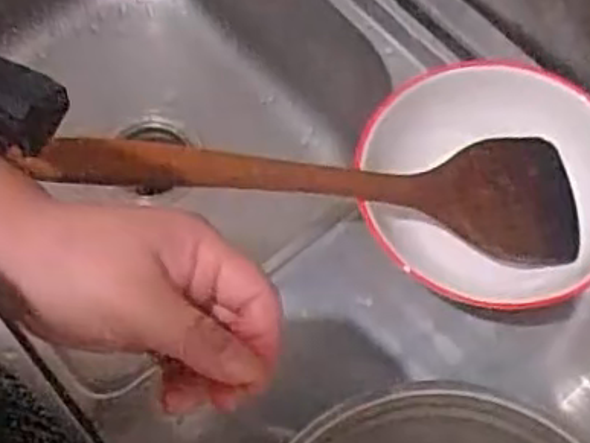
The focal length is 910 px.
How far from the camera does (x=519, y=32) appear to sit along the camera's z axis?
2.252 ft

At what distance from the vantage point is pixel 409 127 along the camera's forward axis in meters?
0.663

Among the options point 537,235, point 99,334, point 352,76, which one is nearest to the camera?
point 99,334

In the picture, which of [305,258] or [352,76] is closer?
[305,258]

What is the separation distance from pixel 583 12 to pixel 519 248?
175 mm

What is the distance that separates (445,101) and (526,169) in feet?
0.243

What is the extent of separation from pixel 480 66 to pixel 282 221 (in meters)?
0.183

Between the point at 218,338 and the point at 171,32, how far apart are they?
622 millimetres

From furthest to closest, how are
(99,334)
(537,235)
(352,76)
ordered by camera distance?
(352,76) > (537,235) > (99,334)

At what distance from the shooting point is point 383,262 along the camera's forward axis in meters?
0.628

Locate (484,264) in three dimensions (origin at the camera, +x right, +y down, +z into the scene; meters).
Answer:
(0.126, 0.029, 0.618)

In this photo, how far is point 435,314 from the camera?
623mm

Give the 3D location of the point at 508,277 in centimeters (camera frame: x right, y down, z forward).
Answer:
(14.3, 3.8, 62.2)

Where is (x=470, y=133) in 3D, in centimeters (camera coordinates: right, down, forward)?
(12.4, -6.2, 66.0)

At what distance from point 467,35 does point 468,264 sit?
0.638 feet

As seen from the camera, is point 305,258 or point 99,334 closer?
point 99,334

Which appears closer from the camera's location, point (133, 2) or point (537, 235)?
point (537, 235)

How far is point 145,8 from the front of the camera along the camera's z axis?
3.019ft

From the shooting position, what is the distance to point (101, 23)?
36.85 inches

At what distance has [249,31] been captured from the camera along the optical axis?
0.881 meters

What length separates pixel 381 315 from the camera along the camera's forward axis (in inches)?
24.58

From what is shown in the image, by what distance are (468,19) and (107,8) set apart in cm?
39.1

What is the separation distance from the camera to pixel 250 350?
368 millimetres
